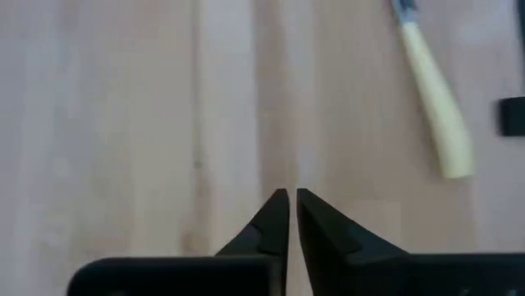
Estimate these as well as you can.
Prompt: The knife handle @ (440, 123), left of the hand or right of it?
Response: right

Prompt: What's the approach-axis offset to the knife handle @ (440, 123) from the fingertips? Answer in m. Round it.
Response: 0.08 meters

